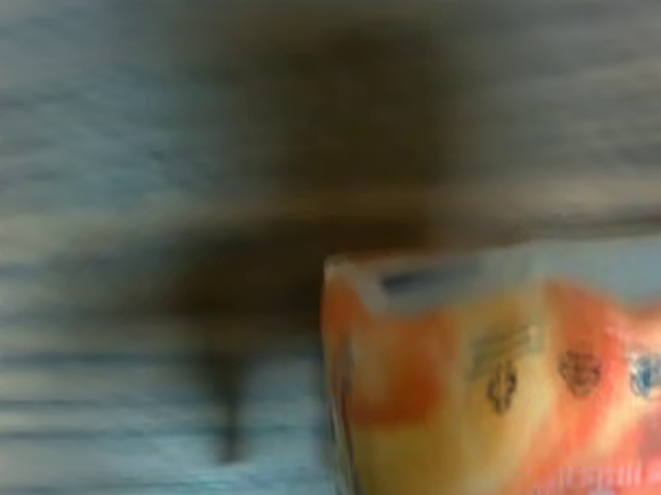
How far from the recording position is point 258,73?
90 millimetres

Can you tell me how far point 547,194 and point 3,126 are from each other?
0.233 feet

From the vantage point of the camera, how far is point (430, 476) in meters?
0.083

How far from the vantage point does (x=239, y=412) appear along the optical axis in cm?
10.3

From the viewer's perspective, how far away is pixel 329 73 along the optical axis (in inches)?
3.56

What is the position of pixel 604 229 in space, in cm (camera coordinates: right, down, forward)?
(3.7, -0.2, 9.9)

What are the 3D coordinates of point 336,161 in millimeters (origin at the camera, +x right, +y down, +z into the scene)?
(1, -11, 94)

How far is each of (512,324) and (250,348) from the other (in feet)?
0.119

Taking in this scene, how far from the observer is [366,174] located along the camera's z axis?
95 millimetres

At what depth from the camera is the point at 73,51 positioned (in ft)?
0.286

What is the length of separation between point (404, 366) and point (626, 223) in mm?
39

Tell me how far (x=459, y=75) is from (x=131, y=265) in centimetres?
4.9

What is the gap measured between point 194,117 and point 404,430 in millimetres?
46

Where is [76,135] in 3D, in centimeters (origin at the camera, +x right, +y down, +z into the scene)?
(-3.3, -1.4, 9.0)

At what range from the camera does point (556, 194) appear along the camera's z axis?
9.7 cm

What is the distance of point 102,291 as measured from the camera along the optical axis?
0.096 meters

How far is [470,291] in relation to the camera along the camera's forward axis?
0.087 m
